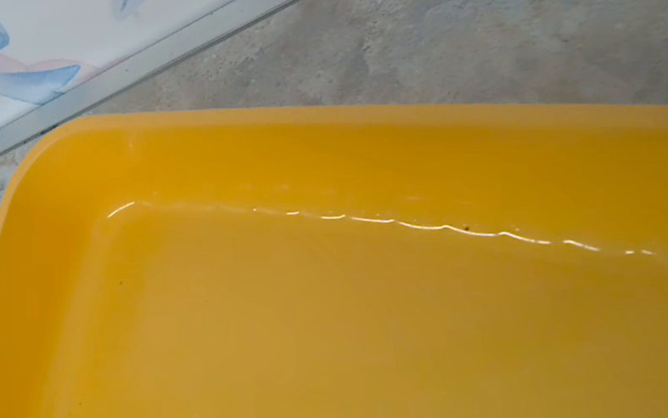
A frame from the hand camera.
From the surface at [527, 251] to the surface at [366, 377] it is 8.4 centimetres.
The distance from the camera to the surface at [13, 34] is 34.8 centimetres.
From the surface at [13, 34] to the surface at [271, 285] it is 23.8 centimetres.
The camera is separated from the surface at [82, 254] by 32.7 centimetres.
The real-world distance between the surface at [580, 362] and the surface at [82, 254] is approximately 25.2 centimetres.
